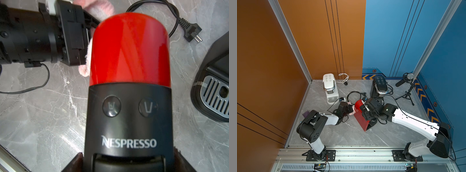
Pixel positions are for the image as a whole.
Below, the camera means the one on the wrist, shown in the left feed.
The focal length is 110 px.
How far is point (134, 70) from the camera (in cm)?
8.3
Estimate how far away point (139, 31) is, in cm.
8.8
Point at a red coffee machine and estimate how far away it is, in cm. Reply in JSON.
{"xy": [129, 101], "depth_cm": 7.7}
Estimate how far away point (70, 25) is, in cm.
13.2
